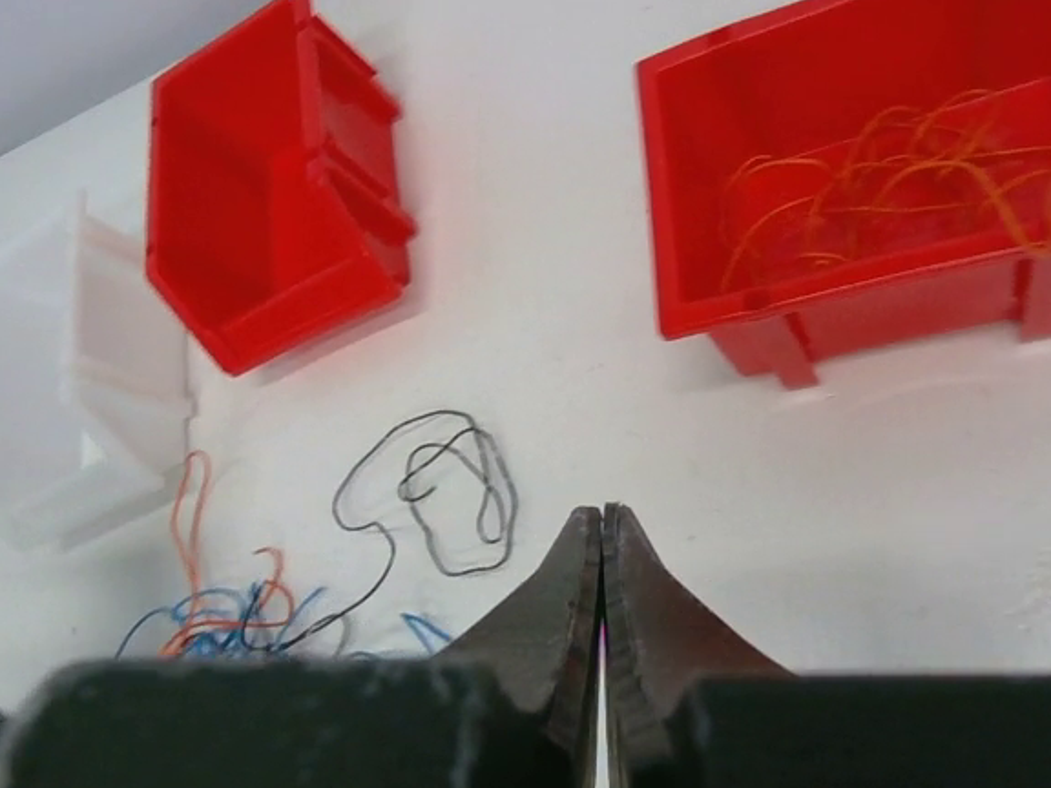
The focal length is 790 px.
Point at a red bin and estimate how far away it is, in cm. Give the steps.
Pixel: (278, 221)
Opposite edges: (148, 274), (398, 106)
Span in pixels = √((398 - 148)² + (274 - 106)²) = 301 px
Physical span ≈ 17.2 cm
Depth = focal length · physical span / span in pixels = 790 · 17.2 / 301 = 45.1 cm
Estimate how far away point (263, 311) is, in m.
0.415
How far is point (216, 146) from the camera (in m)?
0.476
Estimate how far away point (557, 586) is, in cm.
10.1
